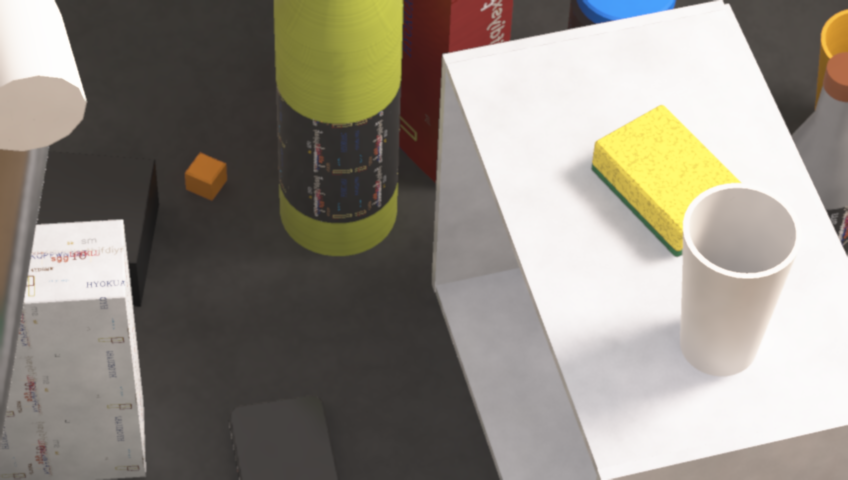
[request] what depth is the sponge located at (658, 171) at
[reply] Estimated at 1.61 m.
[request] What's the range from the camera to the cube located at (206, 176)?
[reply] Roughly 1.93 m from the viewpoint.
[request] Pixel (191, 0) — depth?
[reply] 2.06 m, roughly.
